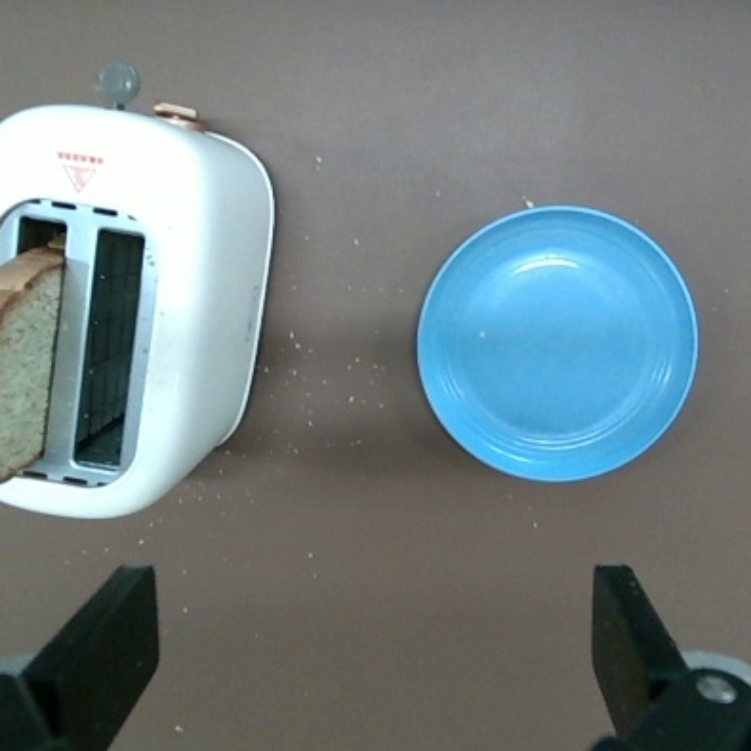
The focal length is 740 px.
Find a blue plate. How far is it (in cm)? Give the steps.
Pixel: (559, 321)
Endpoints: (418, 343), (696, 343)
Size in the image = 696 − 418 = 278 px
Physical size ≈ 19.7 cm
Distance = focal length × physical size ÷ size in the image = 740 × 19.7 ÷ 278 = 52.4 cm
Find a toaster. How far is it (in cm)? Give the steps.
Pixel: (161, 202)
Endpoints: (75, 515), (130, 113)
Size in the image = √((130 − 75)² + (515 − 113)²) = 406 px
Physical size ≈ 21.6 cm
Distance = focal length × physical size ÷ size in the image = 740 × 21.6 ÷ 406 = 39.4 cm
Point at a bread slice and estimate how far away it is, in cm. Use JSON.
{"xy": [0, 336], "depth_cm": 32.8}
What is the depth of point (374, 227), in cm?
53.8
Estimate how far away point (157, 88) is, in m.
0.526
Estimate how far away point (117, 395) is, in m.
0.422
